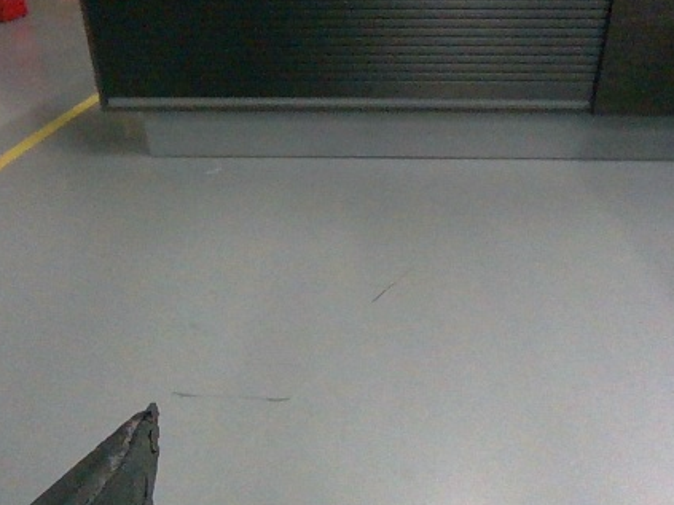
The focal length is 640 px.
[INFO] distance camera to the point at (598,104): 164 cm.
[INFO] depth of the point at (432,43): 161 cm.
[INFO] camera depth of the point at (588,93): 163 cm.
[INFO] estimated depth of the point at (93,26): 164 cm.
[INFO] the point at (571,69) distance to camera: 161 cm.
